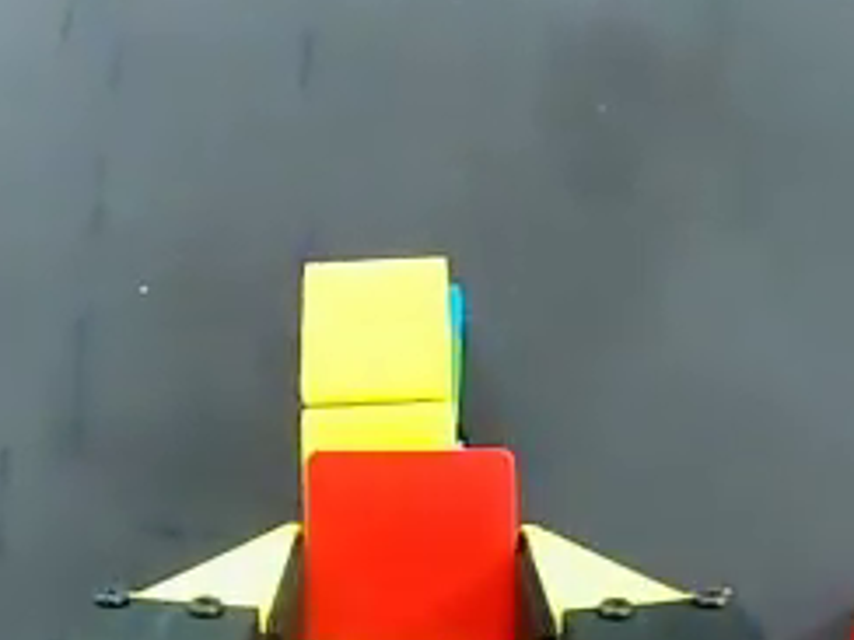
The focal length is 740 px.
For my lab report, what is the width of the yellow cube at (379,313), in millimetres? About 30 millimetres.
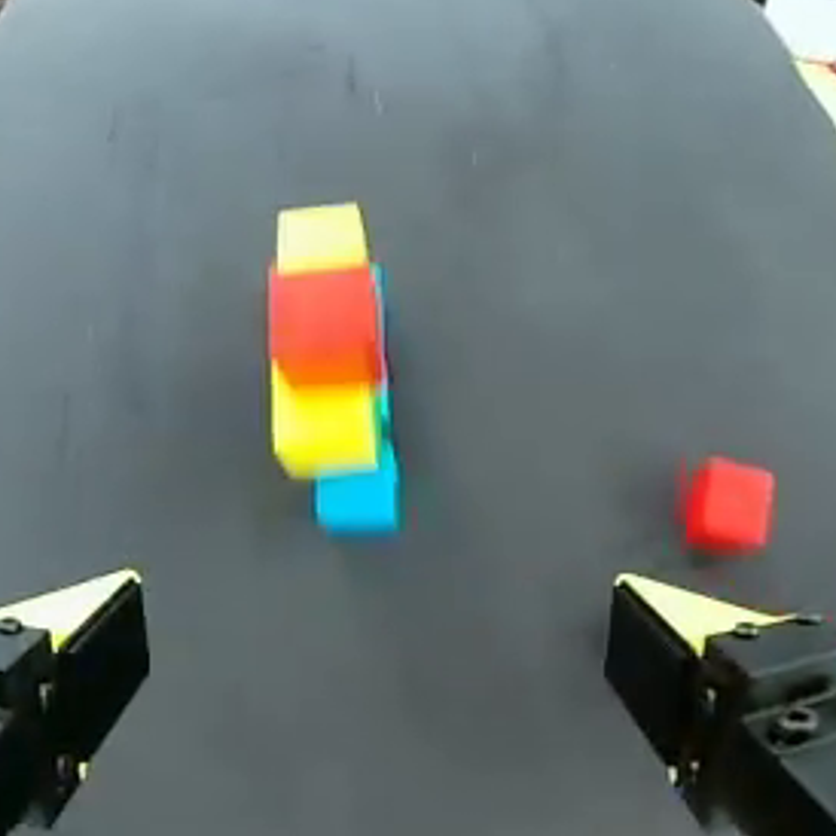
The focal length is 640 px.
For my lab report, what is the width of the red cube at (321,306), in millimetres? About 31 millimetres.
